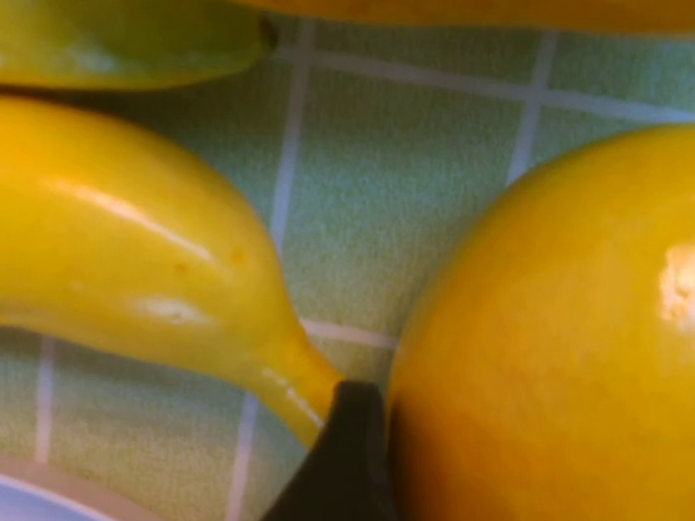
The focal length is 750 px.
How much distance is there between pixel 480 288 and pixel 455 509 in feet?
0.092

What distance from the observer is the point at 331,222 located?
13.1 cm

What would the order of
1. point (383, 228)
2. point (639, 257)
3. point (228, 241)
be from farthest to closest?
point (383, 228), point (228, 241), point (639, 257)

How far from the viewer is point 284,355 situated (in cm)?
11.9

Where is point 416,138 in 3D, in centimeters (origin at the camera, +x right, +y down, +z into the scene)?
(1.1, -2.0, 12.6)

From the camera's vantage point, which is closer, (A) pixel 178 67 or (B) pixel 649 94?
(A) pixel 178 67

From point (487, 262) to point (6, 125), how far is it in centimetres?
6.6

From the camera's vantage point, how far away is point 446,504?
0.096 meters

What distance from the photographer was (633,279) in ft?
0.289

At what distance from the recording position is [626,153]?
0.098 m

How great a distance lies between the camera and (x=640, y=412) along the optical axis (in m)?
0.086

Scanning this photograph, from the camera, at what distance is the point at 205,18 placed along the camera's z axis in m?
0.100

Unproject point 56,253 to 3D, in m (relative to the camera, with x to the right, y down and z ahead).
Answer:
(-0.039, -0.001, 0.101)

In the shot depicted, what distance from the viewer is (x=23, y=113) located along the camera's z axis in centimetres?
10.2

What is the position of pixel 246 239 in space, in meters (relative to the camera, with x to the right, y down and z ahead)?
(-0.015, -0.003, 0.112)

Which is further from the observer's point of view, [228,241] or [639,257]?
[228,241]

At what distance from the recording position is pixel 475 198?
5.07 inches

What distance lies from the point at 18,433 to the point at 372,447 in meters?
0.085

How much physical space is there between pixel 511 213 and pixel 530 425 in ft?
0.092

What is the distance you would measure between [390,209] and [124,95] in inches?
1.90

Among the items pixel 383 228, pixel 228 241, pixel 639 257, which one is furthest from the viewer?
pixel 383 228
